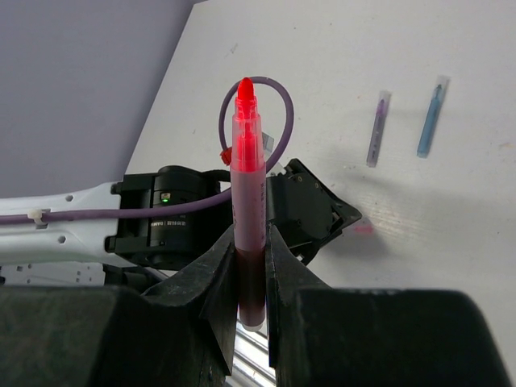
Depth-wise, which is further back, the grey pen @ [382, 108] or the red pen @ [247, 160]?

The grey pen.

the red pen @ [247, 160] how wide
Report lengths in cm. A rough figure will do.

1 cm.

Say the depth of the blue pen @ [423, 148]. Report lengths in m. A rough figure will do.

0.42 m.

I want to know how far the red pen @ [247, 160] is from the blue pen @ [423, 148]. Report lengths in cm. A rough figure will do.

40 cm.

